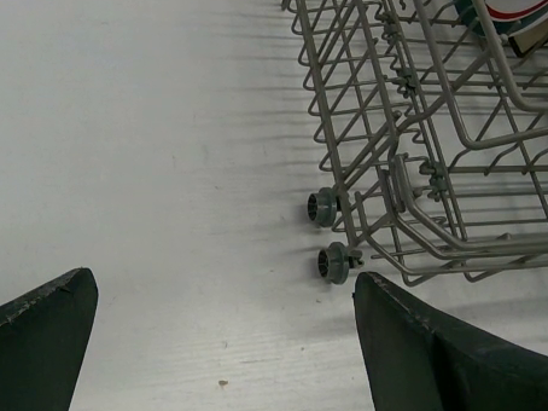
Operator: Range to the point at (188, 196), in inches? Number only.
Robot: 16.5
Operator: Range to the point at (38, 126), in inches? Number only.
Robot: 16.3
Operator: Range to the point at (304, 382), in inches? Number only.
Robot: 14.7
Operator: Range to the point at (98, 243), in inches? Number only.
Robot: 15.0
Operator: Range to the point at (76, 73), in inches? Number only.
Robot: 17.6
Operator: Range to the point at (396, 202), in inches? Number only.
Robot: 11.9
